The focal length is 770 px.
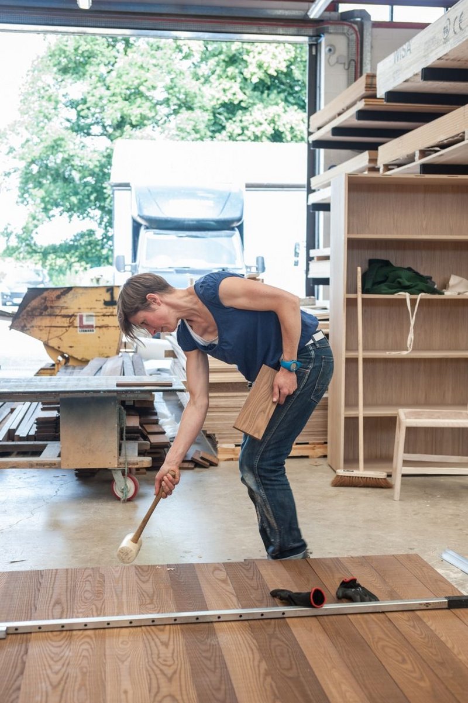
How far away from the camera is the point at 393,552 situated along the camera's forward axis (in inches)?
159

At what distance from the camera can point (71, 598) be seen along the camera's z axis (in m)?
2.48

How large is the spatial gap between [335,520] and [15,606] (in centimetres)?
249

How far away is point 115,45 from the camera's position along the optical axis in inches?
770

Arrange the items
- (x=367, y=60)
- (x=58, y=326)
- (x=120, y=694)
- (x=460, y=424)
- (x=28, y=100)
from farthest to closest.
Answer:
(x=28, y=100), (x=367, y=60), (x=58, y=326), (x=460, y=424), (x=120, y=694)

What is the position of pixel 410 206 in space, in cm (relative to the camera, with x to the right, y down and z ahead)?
(134, -110, 587)

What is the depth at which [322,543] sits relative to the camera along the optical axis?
416cm

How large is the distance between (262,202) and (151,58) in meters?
10.0

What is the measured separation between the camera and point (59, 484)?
5383mm

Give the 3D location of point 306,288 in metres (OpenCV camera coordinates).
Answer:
(0.85, -0.74, 9.08)

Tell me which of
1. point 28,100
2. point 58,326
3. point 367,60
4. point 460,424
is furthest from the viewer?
point 28,100

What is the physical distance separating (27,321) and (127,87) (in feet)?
46.3

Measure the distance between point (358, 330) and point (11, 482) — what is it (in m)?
2.67

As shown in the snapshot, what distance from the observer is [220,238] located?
35.0ft

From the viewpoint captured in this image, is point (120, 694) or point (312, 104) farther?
point (312, 104)

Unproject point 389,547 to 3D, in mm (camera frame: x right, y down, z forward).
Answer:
(822, 1039, 4102)

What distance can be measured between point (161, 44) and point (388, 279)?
51.1 ft

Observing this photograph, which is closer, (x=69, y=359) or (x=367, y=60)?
(x=69, y=359)

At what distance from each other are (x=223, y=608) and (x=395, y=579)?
634 mm

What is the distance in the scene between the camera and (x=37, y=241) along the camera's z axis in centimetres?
2014

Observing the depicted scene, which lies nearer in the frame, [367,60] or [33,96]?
[367,60]

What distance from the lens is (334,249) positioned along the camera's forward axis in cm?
573

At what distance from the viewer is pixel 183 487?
5246mm
